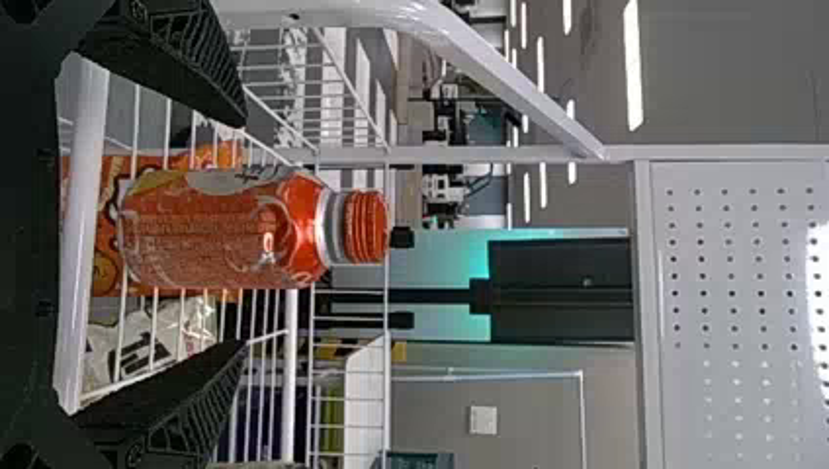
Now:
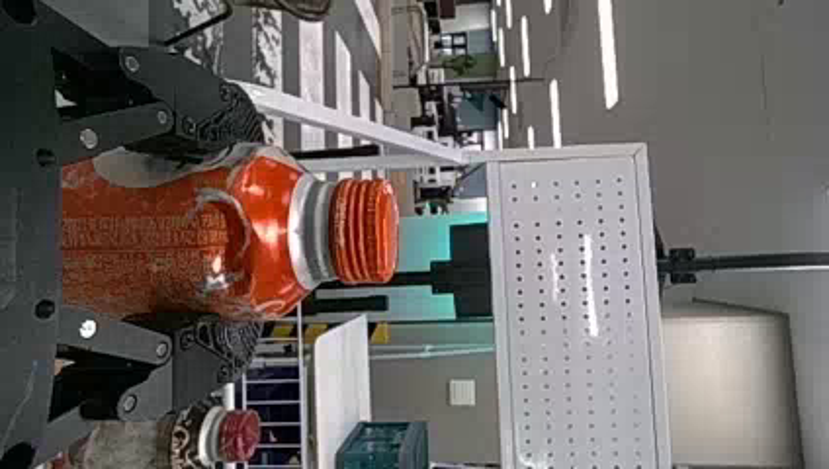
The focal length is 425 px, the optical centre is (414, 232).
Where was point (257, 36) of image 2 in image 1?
[283, 36]
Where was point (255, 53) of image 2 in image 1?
[280, 54]
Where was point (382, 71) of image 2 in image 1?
[398, 83]
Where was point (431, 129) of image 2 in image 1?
[441, 144]
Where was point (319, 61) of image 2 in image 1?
[340, 66]
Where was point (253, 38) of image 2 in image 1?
[279, 38]
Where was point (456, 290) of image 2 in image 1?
[494, 310]
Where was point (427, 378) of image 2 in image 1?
[449, 402]
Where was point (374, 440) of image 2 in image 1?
out of view
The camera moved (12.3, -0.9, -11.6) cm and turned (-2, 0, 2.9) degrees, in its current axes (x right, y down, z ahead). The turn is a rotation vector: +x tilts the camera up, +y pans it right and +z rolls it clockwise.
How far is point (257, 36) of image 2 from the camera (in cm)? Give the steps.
Same point in image 1: (283, 36)
Lens distortion: small
With the camera's turn undone = (283, 36) rotated by (2, 0, -2.9) degrees = (271, 25)
Disparity in x = 271 − 257 = 14 px
Pixels from centre = 271 − 414 = -143 px
Depth = (focal length × move right − pixels from centre × move ahead) / disparity = (425 × 12.3 − (-143) × (-11.6)) / 14 = (5227.5 − 1658.8) / 14 = 3568.7 / 14 = 254.9 cm
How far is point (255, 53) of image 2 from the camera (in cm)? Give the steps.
Same point in image 1: (280, 54)
Lens distortion: small
With the camera's turn undone = (280, 54) rotated by (2, 0, -2.9) degrees = (269, 43)
Disparity in x = 269 − 255 = 14 px
Pixels from centre = 269 − 414 = -145 px
Depth = (focal length × move right − pixels from centre × move ahead) / disparity = (425 × 12.3 − (-145) × (-11.6)) / 14 = (5227.5 − 1682) / 14 = 3545.5 / 14 = 253.2 cm
